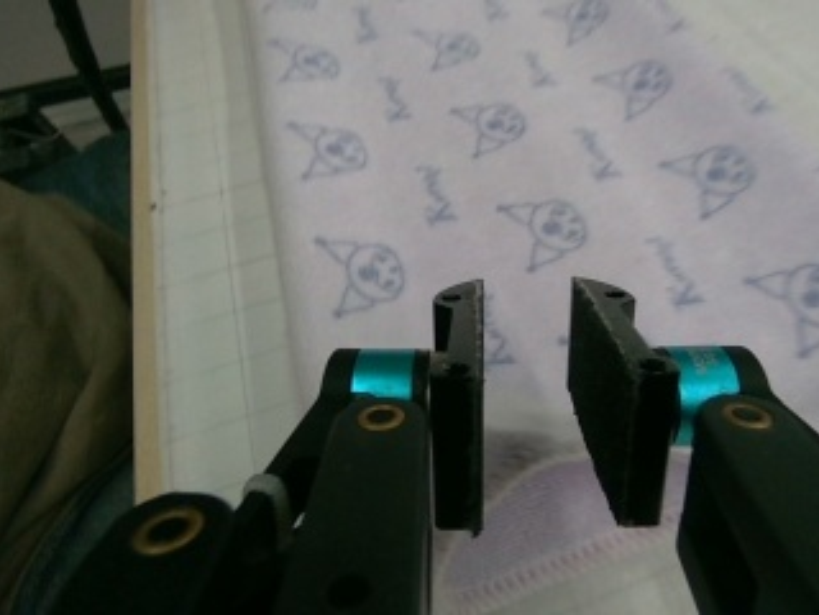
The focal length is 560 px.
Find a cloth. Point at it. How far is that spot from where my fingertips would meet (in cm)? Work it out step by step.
Where the fingertips would meet: at (514, 339), depth ≈ 11.2 cm
Cloth: at (29, 262), depth ≈ 26.2 cm
Ahead = object depth - fingertip depth = 26.2 - 11.2 = 15.0 cm
Right of the fingertips ≈ -21.8 cm
Down from the fingertips ≈ -2.7 cm
Straight-line distance = √(ahead² + right² + down²) = √(15.0² + (-21.8)² + (-2.7)²) = 26.6 cm
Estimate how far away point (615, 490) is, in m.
0.084
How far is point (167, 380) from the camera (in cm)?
17.2
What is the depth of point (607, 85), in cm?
23.9
